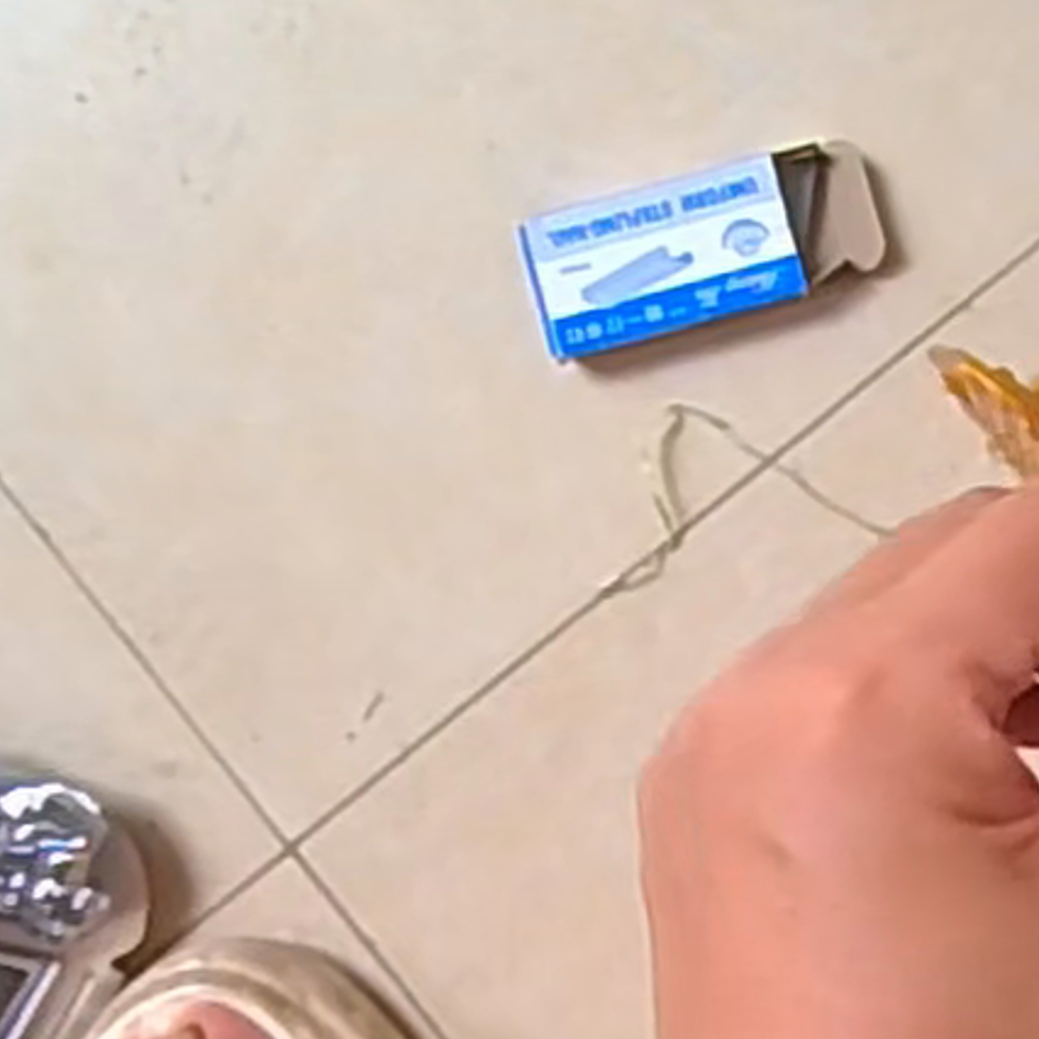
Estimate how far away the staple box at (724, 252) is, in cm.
45.8
